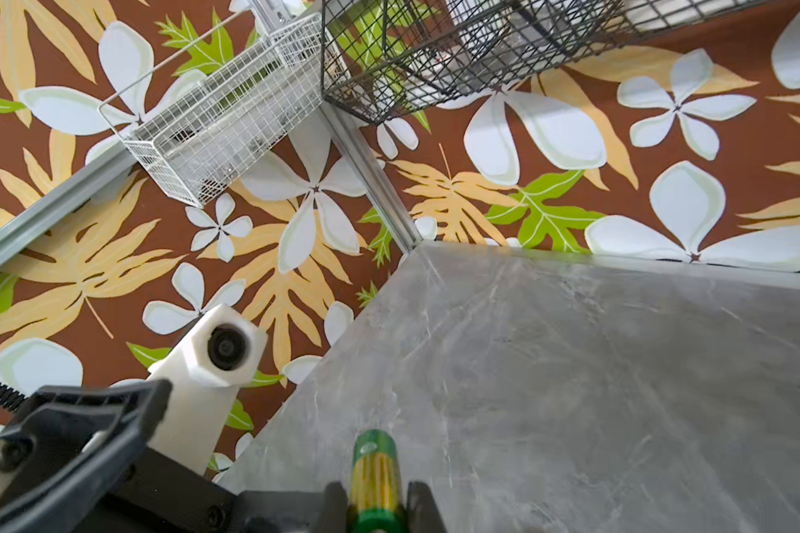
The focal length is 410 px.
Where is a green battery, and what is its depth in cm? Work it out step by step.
Pixel: (374, 478)
Edges: (349, 509), (404, 509)
Apparent size = 404 - 349 = 55 px
Real size: about 1.2 cm
Depth = focal length * real size / apparent size = 410 * 1.2 / 55 = 8.9 cm
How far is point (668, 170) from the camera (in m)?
0.41
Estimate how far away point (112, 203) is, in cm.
55.6
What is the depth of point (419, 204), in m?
0.76
